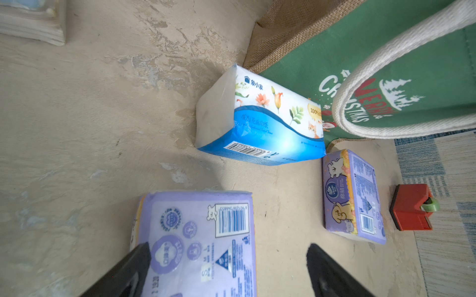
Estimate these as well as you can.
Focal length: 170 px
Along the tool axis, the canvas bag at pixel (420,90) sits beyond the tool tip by 0.124 m.
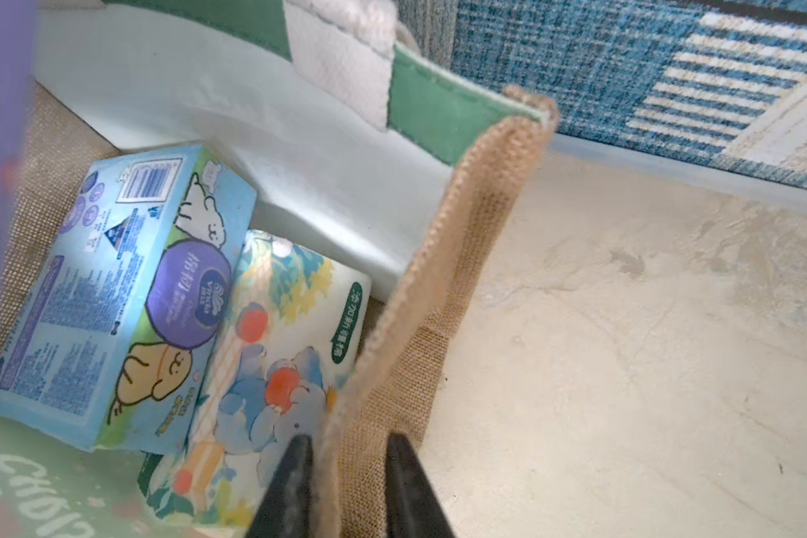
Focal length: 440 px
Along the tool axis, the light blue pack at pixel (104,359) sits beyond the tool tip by 0.091 m.
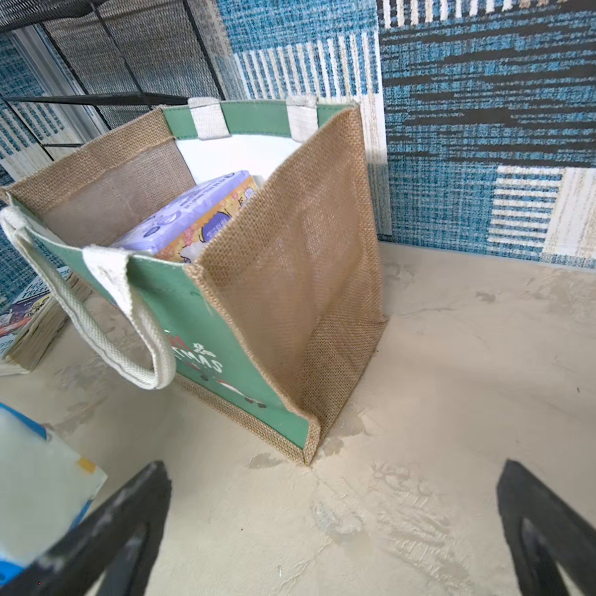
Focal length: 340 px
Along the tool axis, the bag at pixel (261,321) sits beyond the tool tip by 0.128 m.
